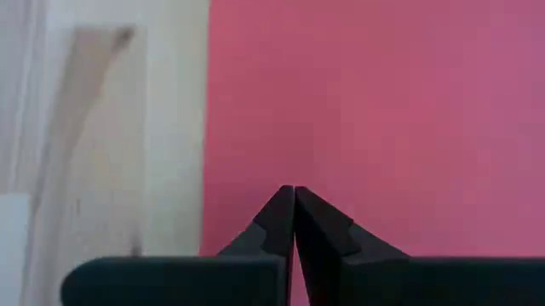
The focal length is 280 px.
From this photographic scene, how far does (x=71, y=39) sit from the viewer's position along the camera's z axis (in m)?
0.11

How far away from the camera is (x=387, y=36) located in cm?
12.4

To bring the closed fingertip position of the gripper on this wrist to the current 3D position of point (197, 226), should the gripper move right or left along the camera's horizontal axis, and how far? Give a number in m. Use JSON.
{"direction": "left", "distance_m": 0.040}

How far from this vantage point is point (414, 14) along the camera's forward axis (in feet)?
0.41

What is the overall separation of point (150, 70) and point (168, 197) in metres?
0.05

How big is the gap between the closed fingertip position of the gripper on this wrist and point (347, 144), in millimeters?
31

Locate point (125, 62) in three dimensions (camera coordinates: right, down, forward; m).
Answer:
(-0.060, -0.037, 0.113)

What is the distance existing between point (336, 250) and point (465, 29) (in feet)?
0.42

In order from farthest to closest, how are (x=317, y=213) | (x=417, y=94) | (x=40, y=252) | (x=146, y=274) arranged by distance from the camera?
(x=417, y=94) → (x=40, y=252) → (x=317, y=213) → (x=146, y=274)

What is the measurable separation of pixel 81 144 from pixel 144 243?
4.6 cm

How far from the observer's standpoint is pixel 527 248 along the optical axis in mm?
117

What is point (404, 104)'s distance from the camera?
0.12m

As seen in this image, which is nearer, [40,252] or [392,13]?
[40,252]

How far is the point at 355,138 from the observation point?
0.385ft

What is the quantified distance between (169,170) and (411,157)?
0.10 metres

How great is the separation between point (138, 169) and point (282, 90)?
6.7 cm

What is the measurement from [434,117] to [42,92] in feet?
0.54

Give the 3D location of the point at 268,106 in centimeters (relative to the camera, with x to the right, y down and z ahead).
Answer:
(-0.1, -1.9, 11.6)

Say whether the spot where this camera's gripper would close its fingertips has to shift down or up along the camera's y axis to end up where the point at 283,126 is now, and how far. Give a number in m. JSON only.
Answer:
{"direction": "up", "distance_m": 0.029}

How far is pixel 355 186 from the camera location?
11.5 centimetres

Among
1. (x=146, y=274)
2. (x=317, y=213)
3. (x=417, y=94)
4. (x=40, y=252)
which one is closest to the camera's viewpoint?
(x=146, y=274)

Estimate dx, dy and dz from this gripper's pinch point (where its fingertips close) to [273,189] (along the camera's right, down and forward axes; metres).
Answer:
(-0.010, -0.003, 0.003)

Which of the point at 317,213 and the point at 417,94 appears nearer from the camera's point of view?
the point at 317,213

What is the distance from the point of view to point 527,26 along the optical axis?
0.13 m

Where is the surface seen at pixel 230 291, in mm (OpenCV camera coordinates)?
(-5, 19, 36)

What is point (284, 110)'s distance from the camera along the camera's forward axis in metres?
0.12

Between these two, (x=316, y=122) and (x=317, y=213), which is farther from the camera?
(x=316, y=122)
